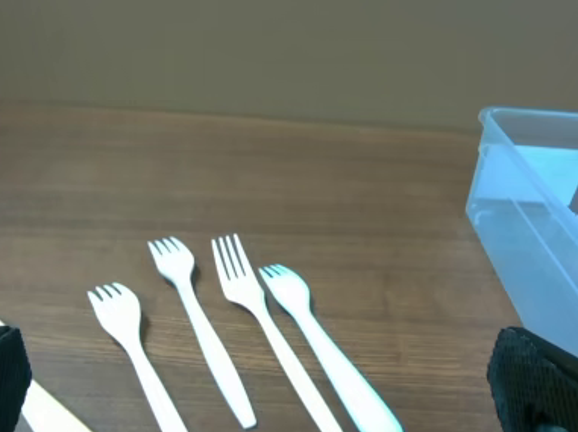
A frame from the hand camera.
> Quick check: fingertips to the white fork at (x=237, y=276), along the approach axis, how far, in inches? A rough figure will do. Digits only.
9
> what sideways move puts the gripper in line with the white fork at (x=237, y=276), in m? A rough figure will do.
left by 0.02
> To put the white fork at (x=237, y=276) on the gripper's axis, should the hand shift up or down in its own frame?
down
